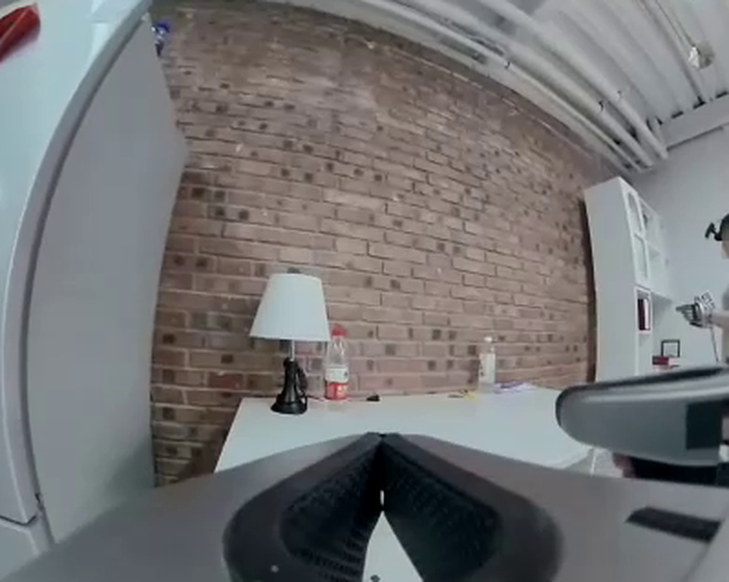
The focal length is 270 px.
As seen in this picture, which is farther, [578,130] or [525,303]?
[578,130]

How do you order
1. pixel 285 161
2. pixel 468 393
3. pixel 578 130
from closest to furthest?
pixel 285 161 < pixel 468 393 < pixel 578 130

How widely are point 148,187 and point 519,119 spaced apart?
1.878m

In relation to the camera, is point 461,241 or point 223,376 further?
point 461,241

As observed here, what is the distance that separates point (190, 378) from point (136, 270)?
36.7 cm

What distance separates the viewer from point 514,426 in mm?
614

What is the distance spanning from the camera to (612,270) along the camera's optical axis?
50.16 inches

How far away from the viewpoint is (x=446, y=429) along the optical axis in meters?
0.605

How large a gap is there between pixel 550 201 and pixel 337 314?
4.604ft

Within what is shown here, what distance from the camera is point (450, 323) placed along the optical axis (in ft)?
3.454

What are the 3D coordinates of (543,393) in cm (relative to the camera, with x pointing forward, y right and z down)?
(97.6, 73.7, 41.8)

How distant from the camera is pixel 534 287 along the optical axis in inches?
49.24

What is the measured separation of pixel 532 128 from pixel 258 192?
1671 millimetres

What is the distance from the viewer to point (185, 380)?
72.9 centimetres

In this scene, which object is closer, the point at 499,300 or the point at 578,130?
the point at 499,300

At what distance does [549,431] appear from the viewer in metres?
0.560

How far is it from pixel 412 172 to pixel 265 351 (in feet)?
2.881

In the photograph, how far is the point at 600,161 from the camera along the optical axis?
1.752 metres

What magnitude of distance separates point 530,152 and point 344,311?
1452mm

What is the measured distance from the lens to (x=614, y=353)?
1.223 m

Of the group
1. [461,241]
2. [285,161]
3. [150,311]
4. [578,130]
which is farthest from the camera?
[578,130]

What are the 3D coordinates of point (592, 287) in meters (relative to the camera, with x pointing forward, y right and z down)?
(1.460, 1.450, -0.034)

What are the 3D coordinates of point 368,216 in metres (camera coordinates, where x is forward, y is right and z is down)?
(0.988, 0.013, -0.273)
